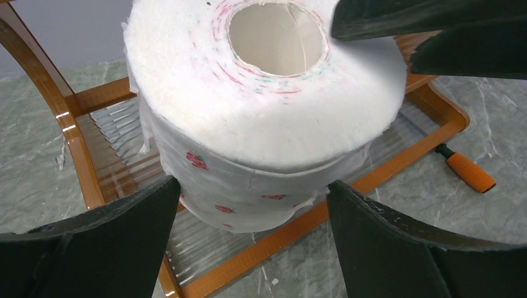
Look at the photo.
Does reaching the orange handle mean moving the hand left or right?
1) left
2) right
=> 2)
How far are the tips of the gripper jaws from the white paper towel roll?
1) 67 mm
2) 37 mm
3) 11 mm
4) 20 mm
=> 1)
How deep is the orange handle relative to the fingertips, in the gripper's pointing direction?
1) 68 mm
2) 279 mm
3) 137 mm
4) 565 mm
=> 3)
